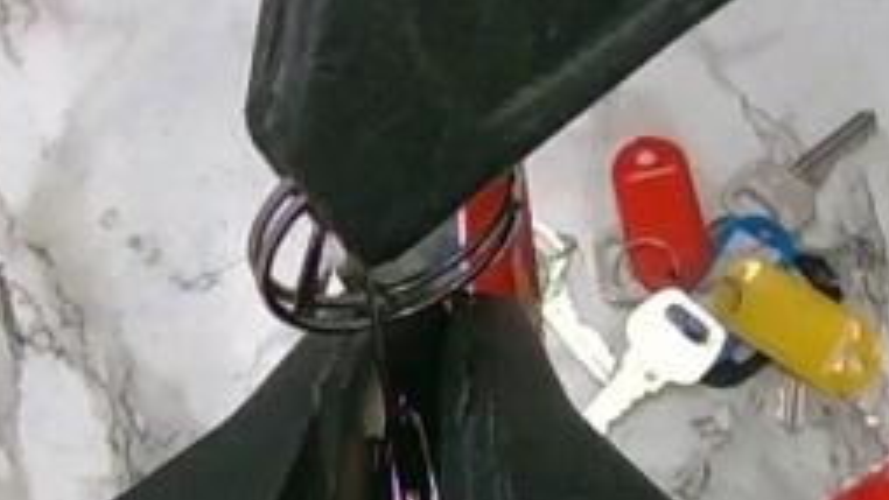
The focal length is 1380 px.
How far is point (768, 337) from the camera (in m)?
0.365
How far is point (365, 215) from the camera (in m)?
0.097
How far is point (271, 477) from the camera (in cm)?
9.2
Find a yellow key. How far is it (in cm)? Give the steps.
Position in the image: (813, 337)
Endpoints: (723, 276), (877, 379)
Apparent span = sqrt((877 - 723)^2 + (379 - 276)^2) = 185 px
True span ≈ 4.9 cm
Distance = focal length * true span / apparent span = 1380 * 4.9 / 185 = 36.6 cm
